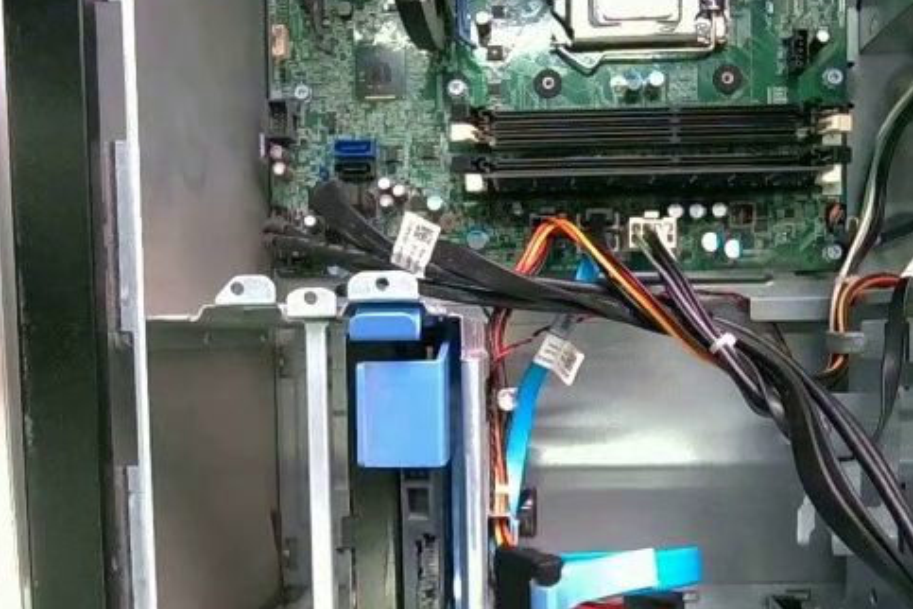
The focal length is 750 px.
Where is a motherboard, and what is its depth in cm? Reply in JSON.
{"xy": [628, 74], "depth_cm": 31.2}
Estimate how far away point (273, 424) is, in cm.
33.6
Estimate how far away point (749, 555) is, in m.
0.34
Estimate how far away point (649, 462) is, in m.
0.34
